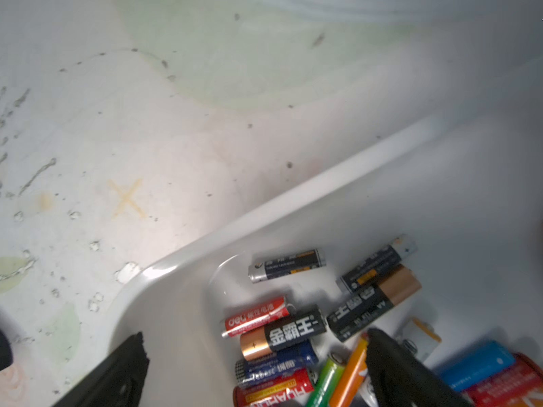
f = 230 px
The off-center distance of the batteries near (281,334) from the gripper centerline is 18 millimetres to the right.
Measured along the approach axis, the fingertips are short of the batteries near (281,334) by 23 millimetres.
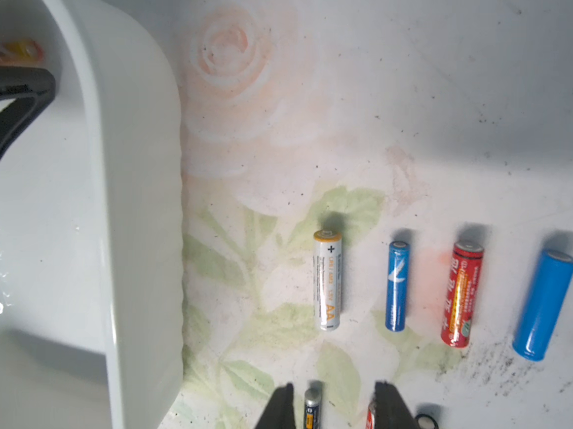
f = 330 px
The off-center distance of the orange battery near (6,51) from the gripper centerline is 164 millimetres to the left.
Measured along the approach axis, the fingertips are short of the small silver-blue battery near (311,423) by 62 millimetres.
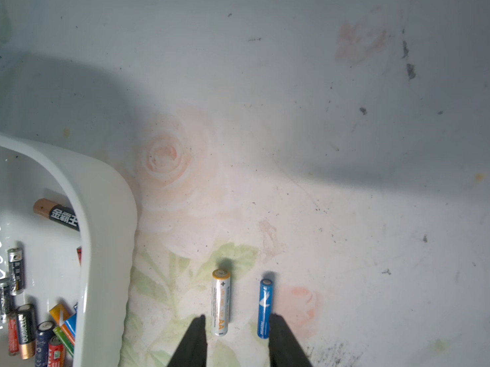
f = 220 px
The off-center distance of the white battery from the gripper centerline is 8 millimetres to the left.
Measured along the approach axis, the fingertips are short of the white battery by 59 millimetres.
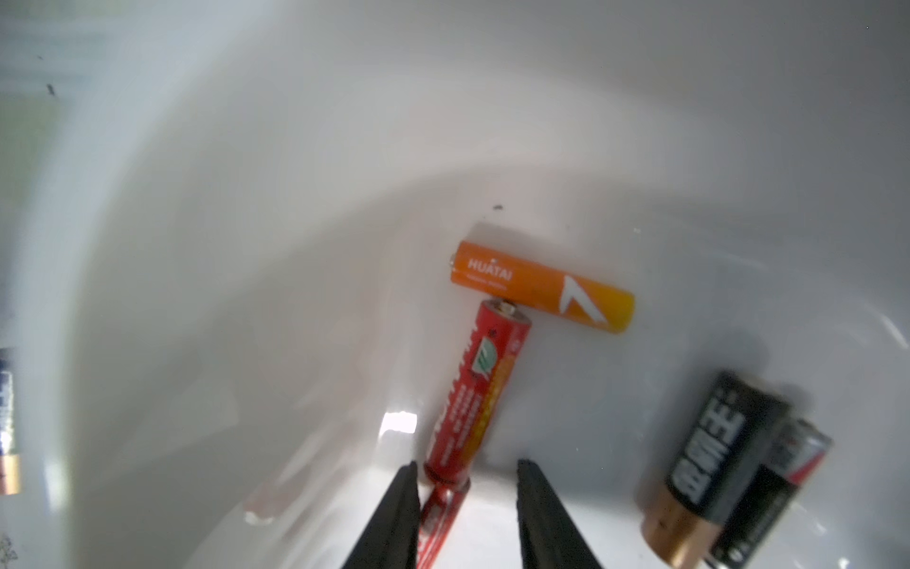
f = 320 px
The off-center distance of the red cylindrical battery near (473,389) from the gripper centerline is 3 millimetres to the right.
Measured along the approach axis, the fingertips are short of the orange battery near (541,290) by 11 millimetres.
